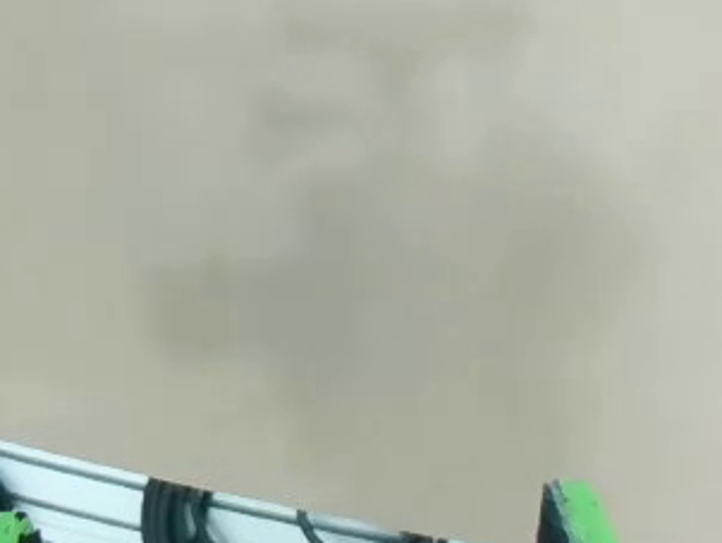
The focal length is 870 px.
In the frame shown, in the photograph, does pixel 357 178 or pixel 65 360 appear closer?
pixel 357 178

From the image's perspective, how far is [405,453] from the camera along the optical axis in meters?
0.340

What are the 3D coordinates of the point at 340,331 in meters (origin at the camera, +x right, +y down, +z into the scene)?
(-0.008, 0.023, 0.329)

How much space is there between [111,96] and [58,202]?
46 millimetres

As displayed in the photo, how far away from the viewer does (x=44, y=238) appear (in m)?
0.324

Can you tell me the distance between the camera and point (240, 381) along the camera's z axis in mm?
335

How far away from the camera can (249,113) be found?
12.23 inches

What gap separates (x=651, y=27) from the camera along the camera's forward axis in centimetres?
29.7

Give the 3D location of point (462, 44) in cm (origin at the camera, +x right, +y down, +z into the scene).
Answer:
(3.7, -8.1, 30.2)

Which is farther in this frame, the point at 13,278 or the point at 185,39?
the point at 13,278

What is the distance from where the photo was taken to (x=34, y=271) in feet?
1.075

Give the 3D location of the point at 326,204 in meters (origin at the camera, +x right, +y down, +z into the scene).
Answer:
(-0.013, -0.025, 0.318)

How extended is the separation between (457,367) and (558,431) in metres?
0.049

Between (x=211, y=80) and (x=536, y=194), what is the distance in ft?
0.411

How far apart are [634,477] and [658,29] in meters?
0.176

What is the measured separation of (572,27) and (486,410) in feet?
0.486

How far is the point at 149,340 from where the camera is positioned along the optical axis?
0.333 metres

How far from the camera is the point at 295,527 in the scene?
505mm

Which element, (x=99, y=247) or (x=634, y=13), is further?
(x=99, y=247)

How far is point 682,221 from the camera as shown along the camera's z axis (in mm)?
313

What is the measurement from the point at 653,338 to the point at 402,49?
0.475 ft
